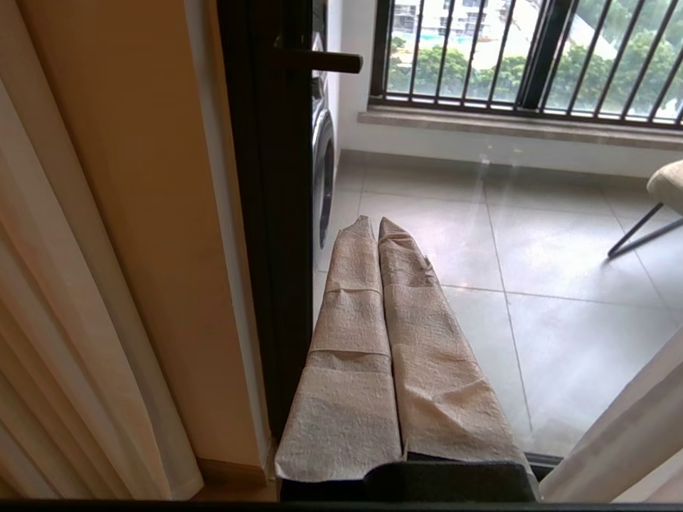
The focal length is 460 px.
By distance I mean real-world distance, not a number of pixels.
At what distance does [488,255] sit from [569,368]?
51.6 cm

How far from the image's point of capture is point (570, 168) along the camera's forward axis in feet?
6.960

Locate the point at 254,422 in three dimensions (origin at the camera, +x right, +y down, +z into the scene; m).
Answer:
(-0.184, 0.355, 0.969)

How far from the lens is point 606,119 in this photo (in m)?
2.048

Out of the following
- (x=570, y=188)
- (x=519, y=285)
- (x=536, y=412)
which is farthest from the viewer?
(x=570, y=188)

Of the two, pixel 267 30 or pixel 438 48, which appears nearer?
pixel 267 30

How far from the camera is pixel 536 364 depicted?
1.438 m

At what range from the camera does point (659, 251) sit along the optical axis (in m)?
1.812

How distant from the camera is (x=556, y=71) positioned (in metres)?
1.971

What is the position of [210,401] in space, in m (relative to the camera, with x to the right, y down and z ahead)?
(-0.263, 0.297, 0.922)

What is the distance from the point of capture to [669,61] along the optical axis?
73.72 inches

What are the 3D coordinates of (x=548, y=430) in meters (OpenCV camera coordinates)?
(0.583, 0.493, 1.283)

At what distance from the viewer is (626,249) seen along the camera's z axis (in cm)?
181.5

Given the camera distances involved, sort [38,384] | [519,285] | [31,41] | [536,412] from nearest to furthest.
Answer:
1. [31,41]
2. [38,384]
3. [536,412]
4. [519,285]

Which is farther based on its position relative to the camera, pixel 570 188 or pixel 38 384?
pixel 570 188

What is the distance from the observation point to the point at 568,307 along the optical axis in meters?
1.611

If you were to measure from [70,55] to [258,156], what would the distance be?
0.251 metres

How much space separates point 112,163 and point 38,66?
13.3cm

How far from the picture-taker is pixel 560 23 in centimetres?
185.1

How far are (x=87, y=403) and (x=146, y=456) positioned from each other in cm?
20.6

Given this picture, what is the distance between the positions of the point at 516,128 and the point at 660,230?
716 millimetres

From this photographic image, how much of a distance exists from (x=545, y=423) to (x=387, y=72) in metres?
1.554

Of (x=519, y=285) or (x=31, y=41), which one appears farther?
(x=519, y=285)
